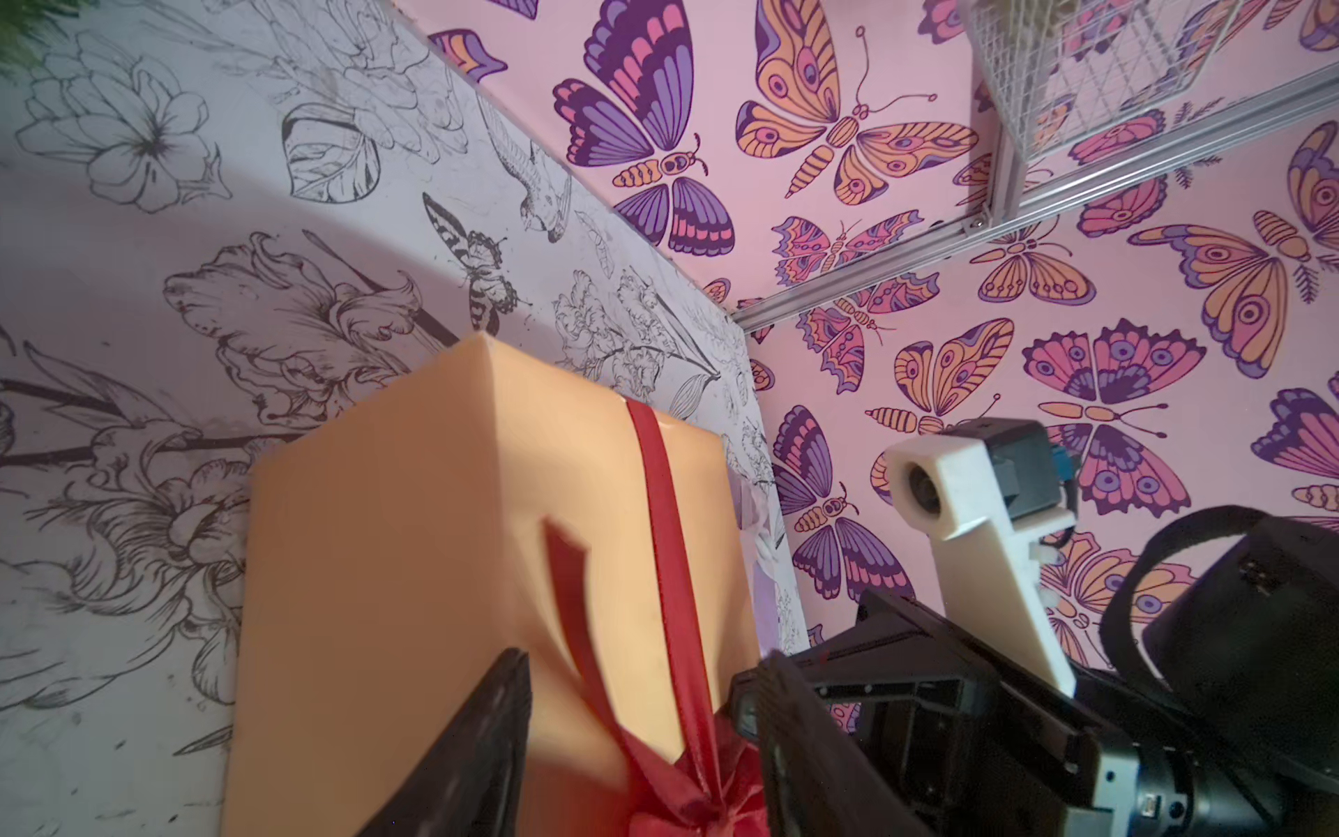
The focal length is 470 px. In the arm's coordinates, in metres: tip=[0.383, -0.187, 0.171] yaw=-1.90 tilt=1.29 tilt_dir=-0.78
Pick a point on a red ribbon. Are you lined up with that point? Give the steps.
Red ribbon: at (699, 794)
Where the gripper would land if it went straight down: (488, 688)
Offset right in the picture ≈ 0.061 m
Offset up in the picture ≈ -0.023 m
Picture right, in the arm's axes = (cos(yaw), sin(yaw)) = (cos(-1.90), sin(-1.90)) = (-0.323, -0.946)
Picture up, in the arm's axes = (-sin(yaw), cos(yaw)) = (0.946, -0.323)
Move = offset right × picture right + offset up × picture up = 0.061 × (-0.323, -0.946) + (-0.023) × (0.946, -0.323) = (-0.041, -0.050) m
Goal = tip + move = (0.383, -0.187) + (-0.041, -0.050) = (0.342, -0.237) m
Distance to move = √((-0.041)² + (-0.050)²) = 0.065 m
Lined up (within 0.02 m)? 0.065 ≥ 0.02, so no
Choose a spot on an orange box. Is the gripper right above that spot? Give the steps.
Orange box: at (397, 565)
Where the gripper would land if it went straight down: (488, 688)
Offset right in the picture ≈ -0.016 m
Offset up in the picture ≈ 0.029 m
Picture right, in the arm's axes = (cos(yaw), sin(yaw)) = (cos(-1.90), sin(-1.90)) = (-0.323, -0.946)
Picture up, in the arm's axes = (-sin(yaw), cos(yaw)) = (0.946, -0.323)
Move = offset right × picture right + offset up × picture up = -0.016 × (-0.323, -0.946) + 0.029 × (0.946, -0.323) = (0.033, 0.006) m
Goal = tip + move = (0.383, -0.187) + (0.033, 0.006) = (0.416, -0.181) m
Distance to move = √(0.033² + 0.006²) = 0.034 m
Lined up (within 0.02 m)? 0.034 ≥ 0.02, so no
